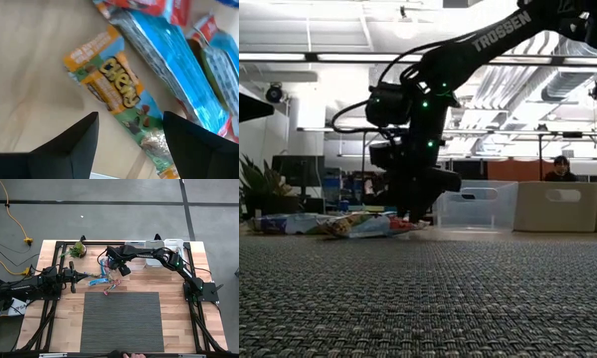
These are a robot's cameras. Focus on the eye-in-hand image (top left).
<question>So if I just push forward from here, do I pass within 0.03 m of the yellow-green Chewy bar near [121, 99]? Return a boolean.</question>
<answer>true</answer>
